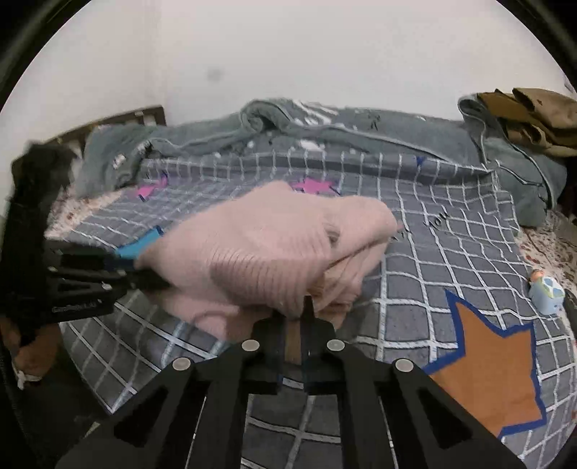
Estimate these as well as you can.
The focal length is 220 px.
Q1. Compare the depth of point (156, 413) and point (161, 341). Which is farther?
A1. point (161, 341)

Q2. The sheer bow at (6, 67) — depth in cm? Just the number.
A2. Can't see any sheer bow

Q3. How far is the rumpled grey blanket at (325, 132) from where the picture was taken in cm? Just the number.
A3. 49.3

